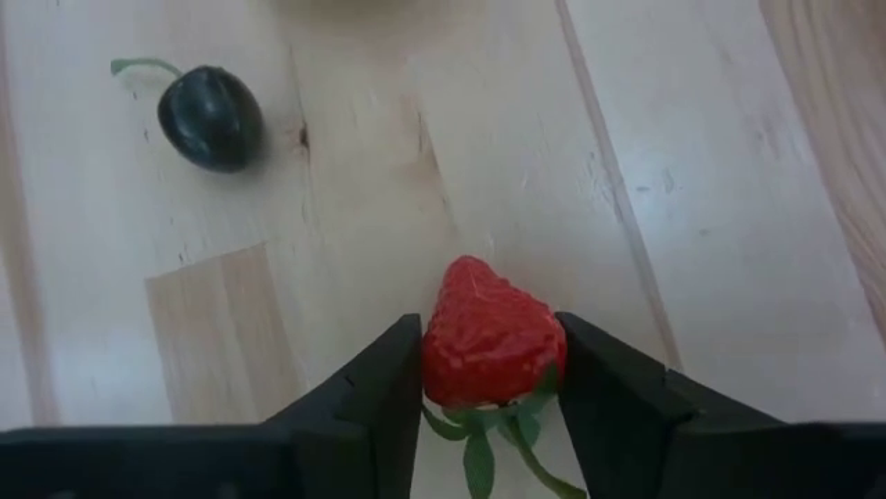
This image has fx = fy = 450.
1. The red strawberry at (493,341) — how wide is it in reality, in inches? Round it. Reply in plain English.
Edge to edge, the red strawberry at (493,341) spans 1 in.
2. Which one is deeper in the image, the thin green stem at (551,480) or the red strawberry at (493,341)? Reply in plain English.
In terms of distance to the camera, between the red strawberry at (493,341) and the thin green stem at (551,480) the larger belongs to the thin green stem.
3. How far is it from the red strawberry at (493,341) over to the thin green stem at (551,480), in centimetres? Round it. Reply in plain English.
Measured in 3D, the distance from the red strawberry at (493,341) to the thin green stem at (551,480) is 5 cm.
